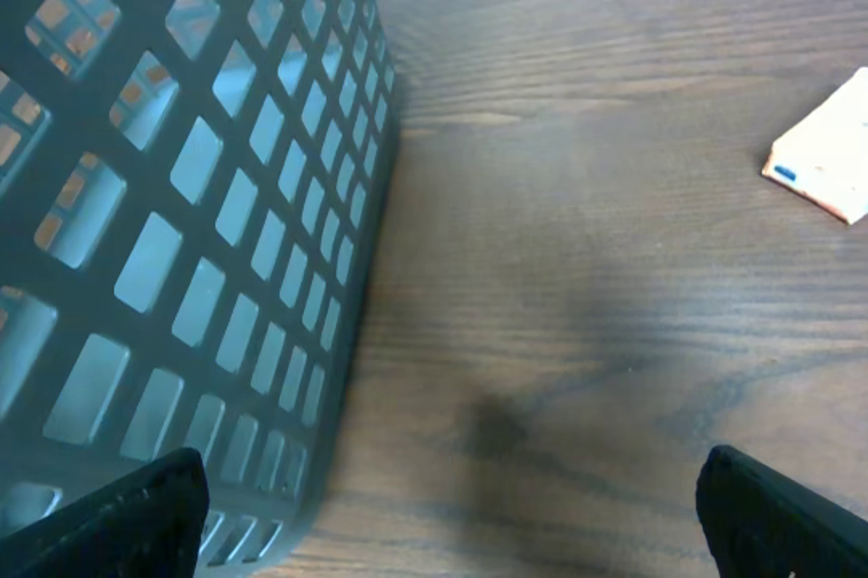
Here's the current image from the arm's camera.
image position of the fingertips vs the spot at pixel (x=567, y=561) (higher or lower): Higher.
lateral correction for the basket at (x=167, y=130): Left.
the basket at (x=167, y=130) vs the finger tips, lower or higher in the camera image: Higher.
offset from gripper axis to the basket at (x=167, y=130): Left: 7.5 cm, then up: 5.0 cm.
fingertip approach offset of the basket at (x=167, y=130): 7.2 cm.
